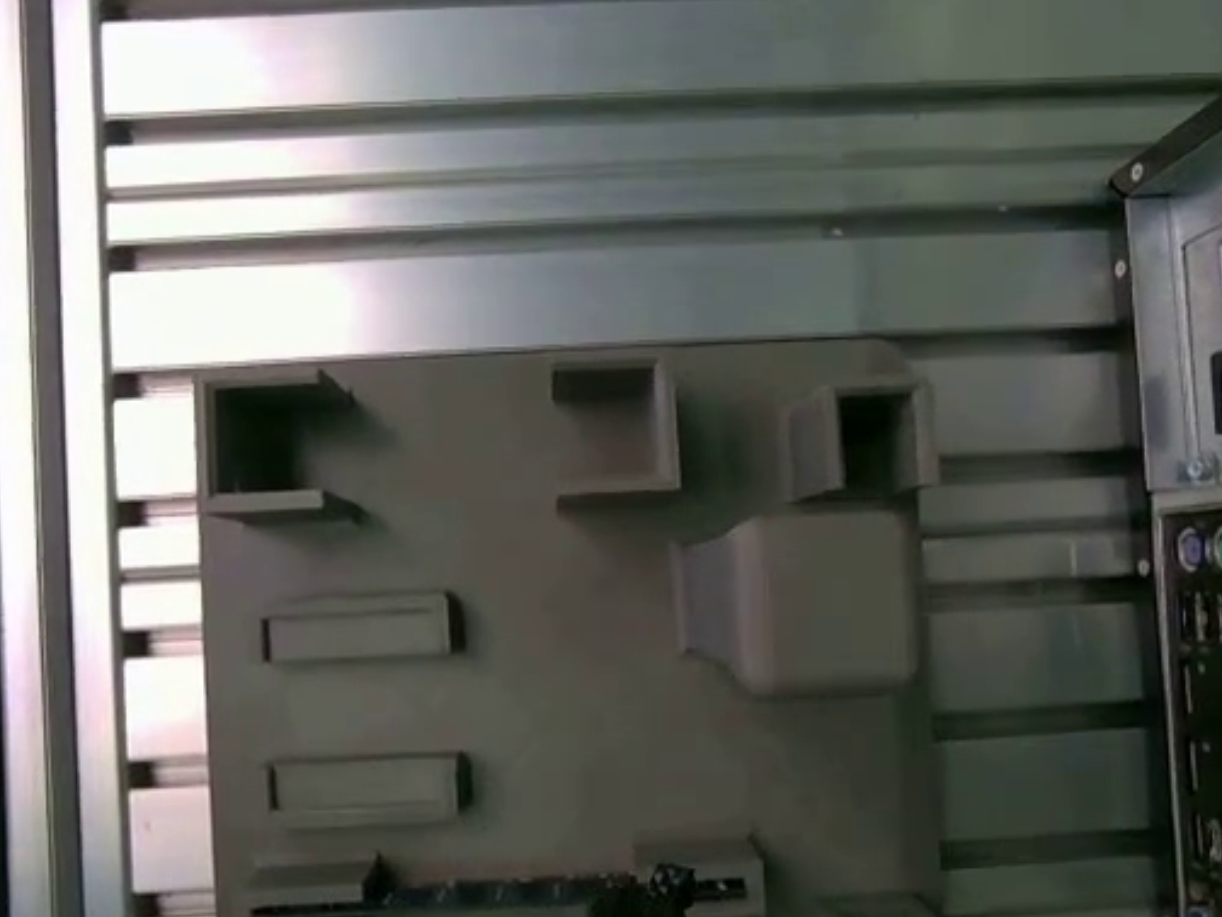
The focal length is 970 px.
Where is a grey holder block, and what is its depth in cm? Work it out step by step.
Position in the image: (798, 600)
Endpoints: (793, 515), (801, 694)
Span in the image = √((801 − 793)² + (694 − 515)²) = 179 px
True span ≈ 2.8 cm
Depth = focal length × true span / span in the image = 970 × 2.8 / 179 = 15.2 cm
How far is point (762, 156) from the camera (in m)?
0.30
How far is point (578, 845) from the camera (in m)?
0.28
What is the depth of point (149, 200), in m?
0.30
